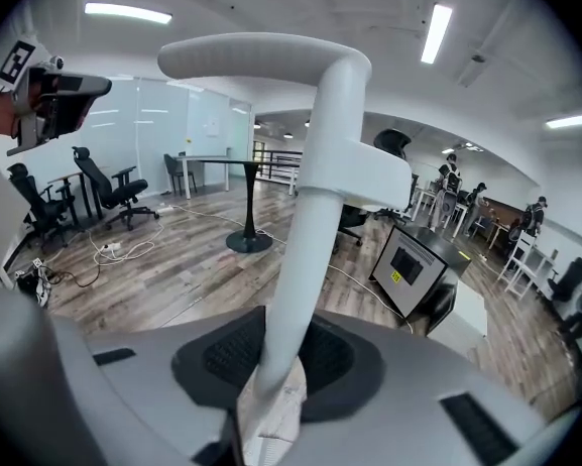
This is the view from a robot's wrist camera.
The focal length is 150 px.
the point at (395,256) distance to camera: 0.83 m
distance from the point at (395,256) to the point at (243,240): 1.16 m
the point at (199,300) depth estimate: 0.72 m
